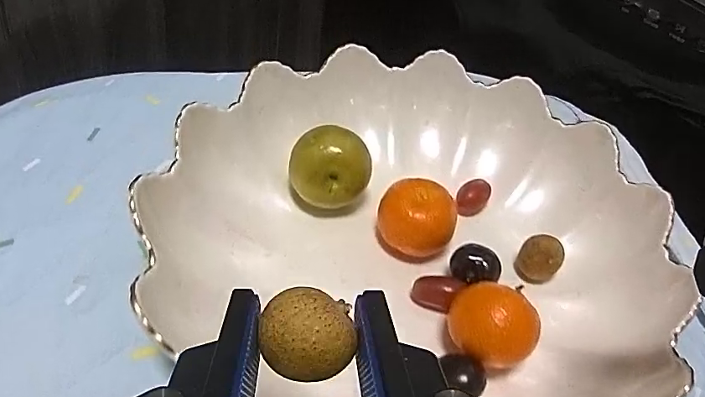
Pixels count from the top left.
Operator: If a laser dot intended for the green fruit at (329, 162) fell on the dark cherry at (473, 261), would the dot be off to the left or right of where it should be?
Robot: right
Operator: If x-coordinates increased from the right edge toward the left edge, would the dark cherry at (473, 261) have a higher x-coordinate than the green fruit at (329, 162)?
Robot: no
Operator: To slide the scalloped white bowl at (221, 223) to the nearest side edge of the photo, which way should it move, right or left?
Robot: left
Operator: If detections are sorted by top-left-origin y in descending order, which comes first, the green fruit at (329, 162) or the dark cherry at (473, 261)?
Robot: the dark cherry
